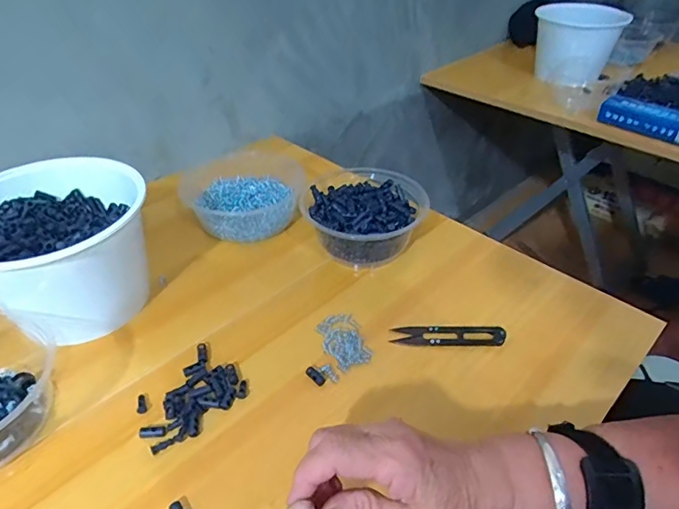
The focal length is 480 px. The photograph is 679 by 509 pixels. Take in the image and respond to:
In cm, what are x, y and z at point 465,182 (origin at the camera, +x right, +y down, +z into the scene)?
(28.7, -16.5, 110.0)

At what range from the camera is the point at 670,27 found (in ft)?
2.345

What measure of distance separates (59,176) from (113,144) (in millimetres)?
144

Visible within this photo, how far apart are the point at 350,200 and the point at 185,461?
0.288 m

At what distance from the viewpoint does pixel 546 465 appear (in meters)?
0.279

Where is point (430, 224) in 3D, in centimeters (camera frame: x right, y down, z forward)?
(10.3, -3.4, 54.5)

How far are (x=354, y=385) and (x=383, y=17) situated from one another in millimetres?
604

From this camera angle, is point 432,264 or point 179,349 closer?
point 179,349

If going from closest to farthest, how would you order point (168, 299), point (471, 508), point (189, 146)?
point (471, 508) < point (168, 299) < point (189, 146)

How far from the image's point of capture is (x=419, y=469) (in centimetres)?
25.1

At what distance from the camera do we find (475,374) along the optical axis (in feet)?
1.301

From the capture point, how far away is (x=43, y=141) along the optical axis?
570 mm

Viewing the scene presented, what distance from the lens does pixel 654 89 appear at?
2.335 ft

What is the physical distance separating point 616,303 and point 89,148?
0.606m

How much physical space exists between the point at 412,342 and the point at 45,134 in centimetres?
48.4

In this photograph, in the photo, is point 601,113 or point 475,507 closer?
point 475,507

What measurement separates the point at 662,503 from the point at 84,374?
1.388 feet

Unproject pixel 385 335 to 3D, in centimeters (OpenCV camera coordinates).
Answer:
(4.1, 7.3, 43.3)

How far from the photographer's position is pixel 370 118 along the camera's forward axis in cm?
83.8

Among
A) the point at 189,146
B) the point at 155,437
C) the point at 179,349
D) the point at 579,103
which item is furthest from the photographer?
the point at 579,103

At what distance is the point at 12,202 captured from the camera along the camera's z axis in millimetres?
445

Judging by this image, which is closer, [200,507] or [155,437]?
[200,507]

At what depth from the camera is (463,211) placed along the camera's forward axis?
1147mm
